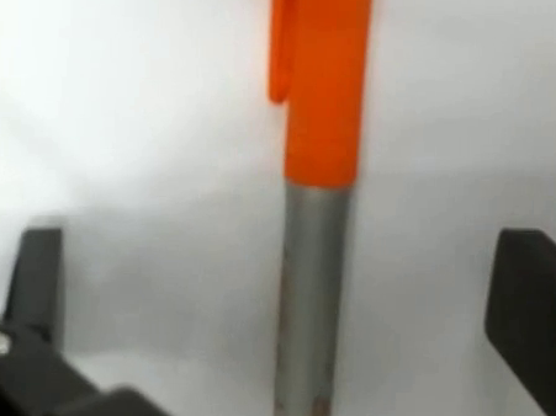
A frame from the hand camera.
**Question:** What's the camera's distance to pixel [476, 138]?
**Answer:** It's about 17.5 cm away.

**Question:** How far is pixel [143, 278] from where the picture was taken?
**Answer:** 17.7 cm, roughly.

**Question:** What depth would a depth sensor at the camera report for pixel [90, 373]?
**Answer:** Roughly 18.4 cm from the viewpoint.

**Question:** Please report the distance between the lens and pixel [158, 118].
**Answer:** Looks like 16.5 cm.

